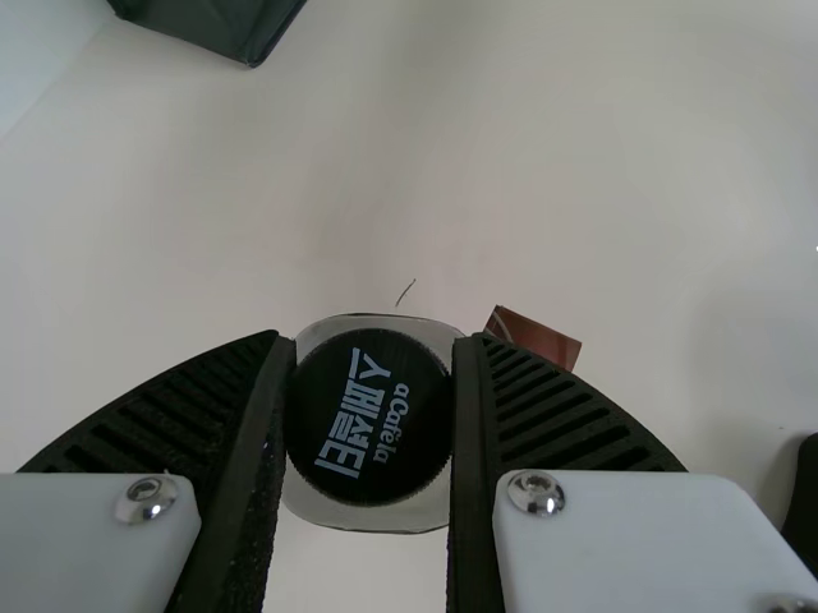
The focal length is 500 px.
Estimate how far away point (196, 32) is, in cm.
37.4
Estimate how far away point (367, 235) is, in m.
0.337
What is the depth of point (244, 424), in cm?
9.0
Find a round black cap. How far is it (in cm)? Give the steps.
Position in the image: (367, 414)
Opposite edges: (364, 503), (372, 328)
Size in pixels = sqrt((372 - 364)**2 + (503 - 328)**2) = 175 px
True size ~ 3.7 cm
Distance = focal length * true size / size in pixels = 500 * 3.7 / 175 = 10.6 cm
